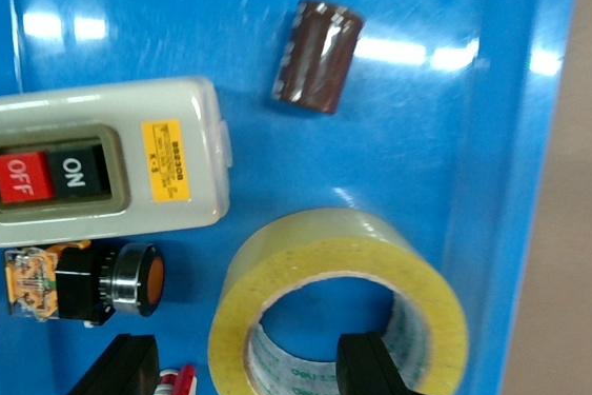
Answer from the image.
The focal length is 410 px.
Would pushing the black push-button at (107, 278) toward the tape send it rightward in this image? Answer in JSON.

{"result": "yes"}

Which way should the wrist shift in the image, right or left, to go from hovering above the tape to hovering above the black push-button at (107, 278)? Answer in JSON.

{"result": "left"}

